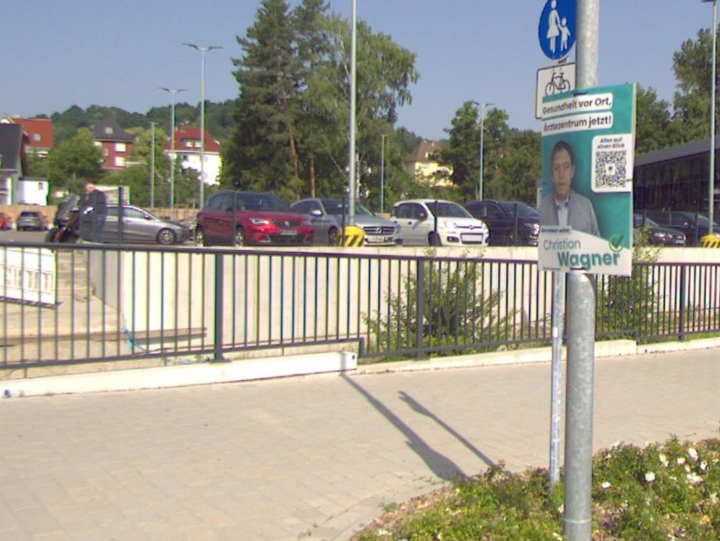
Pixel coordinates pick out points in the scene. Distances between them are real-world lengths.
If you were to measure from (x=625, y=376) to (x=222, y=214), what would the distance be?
10362 millimetres

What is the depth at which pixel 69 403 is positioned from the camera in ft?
25.5

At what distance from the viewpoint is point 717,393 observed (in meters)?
8.87

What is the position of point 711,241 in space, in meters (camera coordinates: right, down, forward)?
(11.41, -0.87, 26.51)

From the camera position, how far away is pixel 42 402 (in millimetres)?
7740

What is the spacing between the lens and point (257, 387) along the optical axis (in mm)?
8745

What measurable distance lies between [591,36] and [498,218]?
18.0 meters

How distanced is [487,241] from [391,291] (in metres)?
6.48

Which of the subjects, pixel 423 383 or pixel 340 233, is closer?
pixel 423 383

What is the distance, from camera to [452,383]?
9169mm

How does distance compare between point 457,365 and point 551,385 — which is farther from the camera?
point 457,365

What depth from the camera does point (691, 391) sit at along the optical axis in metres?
8.92

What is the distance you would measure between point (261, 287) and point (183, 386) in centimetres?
985

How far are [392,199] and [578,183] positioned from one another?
16233 mm

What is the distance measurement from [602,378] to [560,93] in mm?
6202

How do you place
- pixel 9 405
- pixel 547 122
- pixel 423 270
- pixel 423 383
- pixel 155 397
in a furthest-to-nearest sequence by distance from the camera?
pixel 423 270
pixel 423 383
pixel 155 397
pixel 9 405
pixel 547 122

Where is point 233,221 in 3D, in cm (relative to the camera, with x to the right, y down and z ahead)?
(-288, -111, 2083)

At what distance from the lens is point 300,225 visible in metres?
20.5

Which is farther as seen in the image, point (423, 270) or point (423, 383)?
point (423, 270)

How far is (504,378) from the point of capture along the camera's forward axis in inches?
374

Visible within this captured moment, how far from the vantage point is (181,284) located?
17.6m

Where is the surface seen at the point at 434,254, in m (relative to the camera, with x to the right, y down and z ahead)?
(0.91, -0.18, 10.30)

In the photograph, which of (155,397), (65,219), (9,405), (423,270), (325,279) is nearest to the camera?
(9,405)
